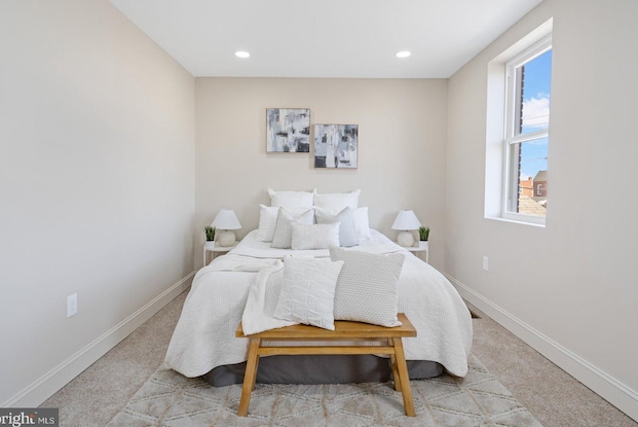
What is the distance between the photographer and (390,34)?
2.79 meters

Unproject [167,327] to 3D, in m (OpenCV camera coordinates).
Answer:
(-1.23, 0.93, 2.70)

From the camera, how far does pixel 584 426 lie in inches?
62.0

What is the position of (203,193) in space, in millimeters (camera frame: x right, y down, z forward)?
(-1363, -232, 3927)

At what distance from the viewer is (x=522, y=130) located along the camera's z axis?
9.40 feet

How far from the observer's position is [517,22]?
102 inches

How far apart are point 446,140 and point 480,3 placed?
5.80 feet

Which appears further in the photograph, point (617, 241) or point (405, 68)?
point (405, 68)

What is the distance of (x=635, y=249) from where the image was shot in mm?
1650

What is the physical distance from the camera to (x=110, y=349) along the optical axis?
2320 mm

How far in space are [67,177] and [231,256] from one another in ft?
3.57

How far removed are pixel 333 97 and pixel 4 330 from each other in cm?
344

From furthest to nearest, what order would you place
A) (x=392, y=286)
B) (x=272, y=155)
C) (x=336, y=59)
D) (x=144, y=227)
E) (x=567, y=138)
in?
(x=272, y=155) > (x=336, y=59) > (x=144, y=227) > (x=567, y=138) > (x=392, y=286)

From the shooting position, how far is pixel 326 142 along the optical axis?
3.90 metres

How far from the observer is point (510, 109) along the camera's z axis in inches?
118

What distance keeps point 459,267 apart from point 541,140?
154 centimetres

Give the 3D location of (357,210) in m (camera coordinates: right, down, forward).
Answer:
(0.39, -0.03, 3.44)

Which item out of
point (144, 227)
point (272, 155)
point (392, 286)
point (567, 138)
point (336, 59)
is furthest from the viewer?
point (272, 155)

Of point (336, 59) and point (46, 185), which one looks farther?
point (336, 59)

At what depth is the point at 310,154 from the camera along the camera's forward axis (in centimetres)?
393

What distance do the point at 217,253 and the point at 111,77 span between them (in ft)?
6.97

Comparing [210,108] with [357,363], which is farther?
[210,108]

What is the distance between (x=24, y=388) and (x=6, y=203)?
3.02 ft
